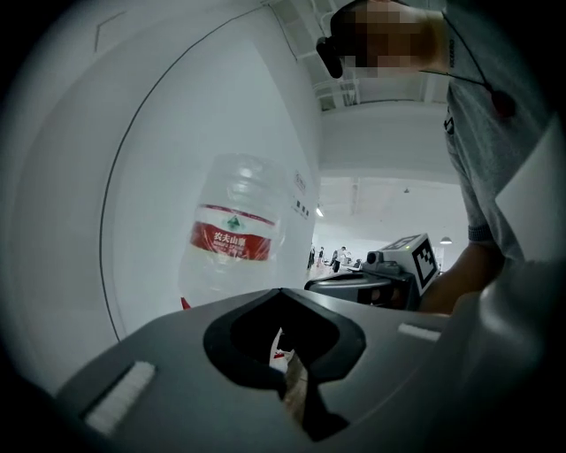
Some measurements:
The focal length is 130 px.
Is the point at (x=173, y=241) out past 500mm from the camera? no
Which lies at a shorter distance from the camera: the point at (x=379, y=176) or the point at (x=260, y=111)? the point at (x=260, y=111)
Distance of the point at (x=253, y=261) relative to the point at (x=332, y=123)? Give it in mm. 2403mm
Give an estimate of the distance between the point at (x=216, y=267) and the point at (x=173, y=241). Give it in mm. 173mm
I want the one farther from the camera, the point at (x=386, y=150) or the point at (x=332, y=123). the point at (x=332, y=123)
